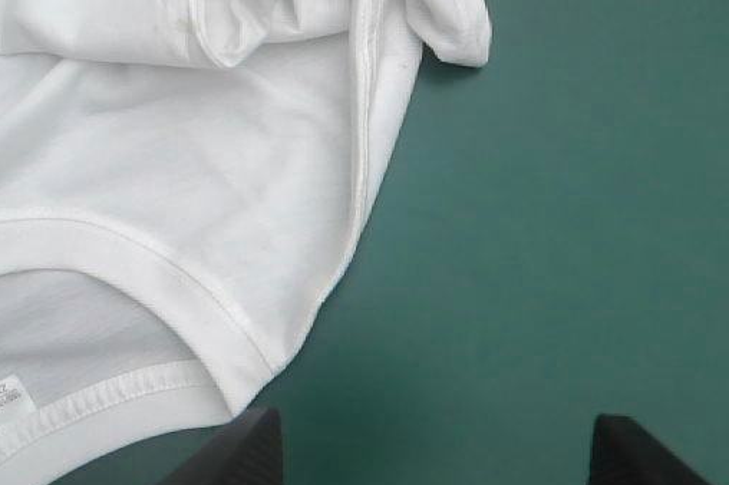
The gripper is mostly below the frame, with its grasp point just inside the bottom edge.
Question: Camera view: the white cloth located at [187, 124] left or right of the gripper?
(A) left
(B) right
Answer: (A)

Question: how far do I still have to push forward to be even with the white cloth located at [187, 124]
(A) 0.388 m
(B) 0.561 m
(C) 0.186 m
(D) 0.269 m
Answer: (C)

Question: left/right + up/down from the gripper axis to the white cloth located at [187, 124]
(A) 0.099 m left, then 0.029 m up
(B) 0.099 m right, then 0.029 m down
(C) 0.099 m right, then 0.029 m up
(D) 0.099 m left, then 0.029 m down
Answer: (A)

